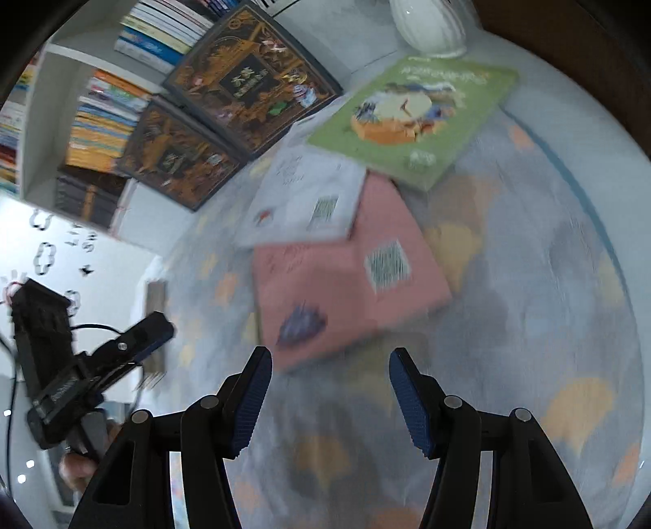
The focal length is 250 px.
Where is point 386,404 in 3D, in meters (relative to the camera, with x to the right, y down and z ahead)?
(0.042, 0.083, 0.162)

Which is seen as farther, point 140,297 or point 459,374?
point 140,297

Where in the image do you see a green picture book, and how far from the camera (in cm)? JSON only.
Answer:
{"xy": [414, 114], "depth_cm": 19.5}

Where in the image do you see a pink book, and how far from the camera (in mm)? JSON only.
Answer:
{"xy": [345, 281], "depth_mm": 196}

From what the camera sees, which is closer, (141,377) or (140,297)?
(141,377)

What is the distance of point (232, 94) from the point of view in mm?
277

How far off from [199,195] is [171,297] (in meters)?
0.23

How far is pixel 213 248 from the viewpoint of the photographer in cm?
38.3

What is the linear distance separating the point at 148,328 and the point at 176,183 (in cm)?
42.2

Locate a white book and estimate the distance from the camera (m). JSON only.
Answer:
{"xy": [305, 203], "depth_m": 0.242}

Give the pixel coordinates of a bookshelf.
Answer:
[93, 102]

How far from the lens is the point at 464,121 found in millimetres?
165

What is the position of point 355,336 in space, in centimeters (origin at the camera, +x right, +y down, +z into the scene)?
(2.0, 3.6, 18.0)

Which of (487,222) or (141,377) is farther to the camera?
(141,377)

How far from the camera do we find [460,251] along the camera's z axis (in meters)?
0.15

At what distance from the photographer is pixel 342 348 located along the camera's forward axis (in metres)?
0.19

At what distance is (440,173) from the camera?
0.17 meters

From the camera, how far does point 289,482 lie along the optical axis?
0.19 m

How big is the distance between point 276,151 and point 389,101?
20.1 centimetres

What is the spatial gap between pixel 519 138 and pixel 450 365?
19.5 cm

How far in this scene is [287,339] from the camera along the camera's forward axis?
0.22 metres
